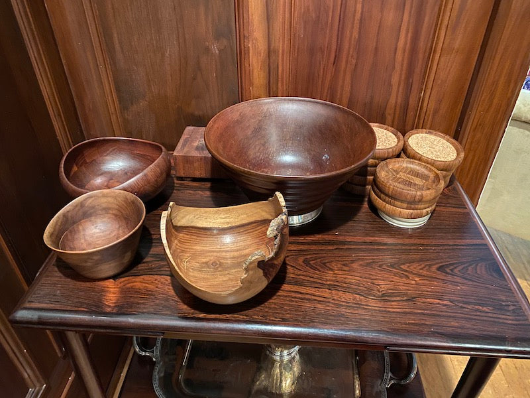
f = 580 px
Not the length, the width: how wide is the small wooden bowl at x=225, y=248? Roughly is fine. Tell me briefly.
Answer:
roughly 6 inches
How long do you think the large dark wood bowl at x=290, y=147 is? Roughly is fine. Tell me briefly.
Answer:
It measures roughly 10 inches.
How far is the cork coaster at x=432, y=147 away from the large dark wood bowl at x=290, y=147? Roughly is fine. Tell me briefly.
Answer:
About 9 inches, straight-line.
